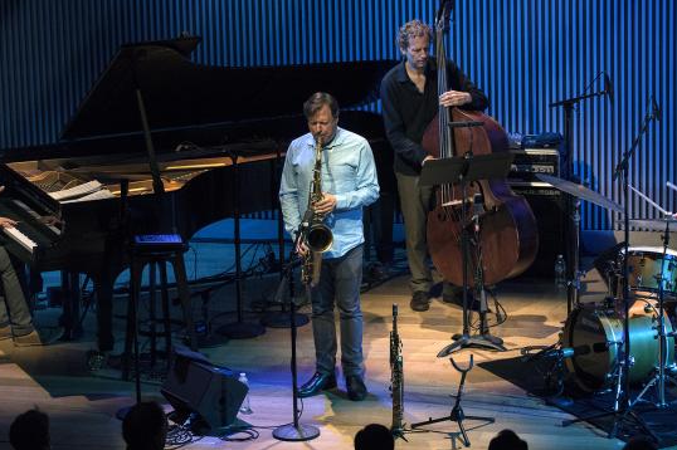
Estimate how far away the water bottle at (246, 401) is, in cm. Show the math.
Edges: (245, 372), (246, 415)
Actual size: about 22.4 cm
Apparent size = sqrt((246 - 245)^2 + (415 - 372)^2) = 43 px
Focal length: about 2420 px
Depth = focal length * actual size / apparent size = 2420 * 22.4 / 43 = 1260.7 cm
